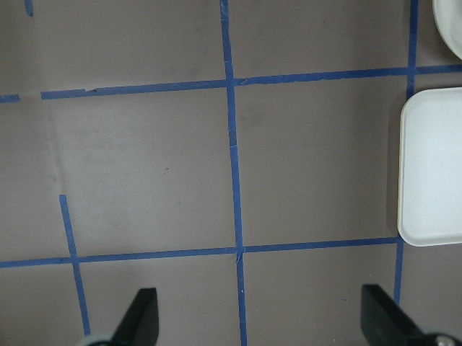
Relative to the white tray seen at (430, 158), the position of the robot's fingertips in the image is lower.
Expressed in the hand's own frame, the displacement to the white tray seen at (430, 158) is 10.3 inches to the right, 1.7 inches up and 12.4 inches forward.
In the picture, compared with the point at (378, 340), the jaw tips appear higher.
